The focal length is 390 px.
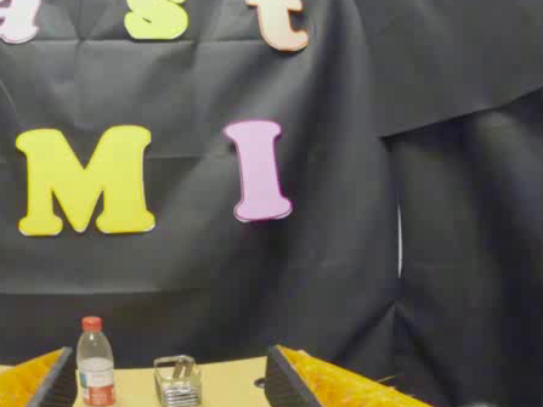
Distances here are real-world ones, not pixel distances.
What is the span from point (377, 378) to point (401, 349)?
137 mm

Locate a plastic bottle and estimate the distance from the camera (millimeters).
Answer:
(95, 366), 543 millimeters

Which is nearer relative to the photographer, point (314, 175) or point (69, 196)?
point (69, 196)

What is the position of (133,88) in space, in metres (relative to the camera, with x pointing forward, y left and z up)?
(0.967, 0.365, 0.359)

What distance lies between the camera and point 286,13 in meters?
1.130

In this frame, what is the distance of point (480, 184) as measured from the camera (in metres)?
0.870

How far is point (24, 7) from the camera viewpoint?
33.19 inches

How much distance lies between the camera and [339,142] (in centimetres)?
112.8

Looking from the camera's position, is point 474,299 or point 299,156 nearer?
point 474,299

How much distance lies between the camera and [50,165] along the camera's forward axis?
2.897 ft

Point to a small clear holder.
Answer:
(179, 384)

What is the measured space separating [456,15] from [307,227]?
2.640 feet

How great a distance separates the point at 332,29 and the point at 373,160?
506 mm

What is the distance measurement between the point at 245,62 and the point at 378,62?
0.431m

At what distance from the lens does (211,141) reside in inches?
40.96

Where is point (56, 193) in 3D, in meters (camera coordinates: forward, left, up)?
(0.888, 0.541, 0.023)

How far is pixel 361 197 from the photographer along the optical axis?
112.4cm

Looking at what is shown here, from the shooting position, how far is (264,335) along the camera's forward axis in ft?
3.518
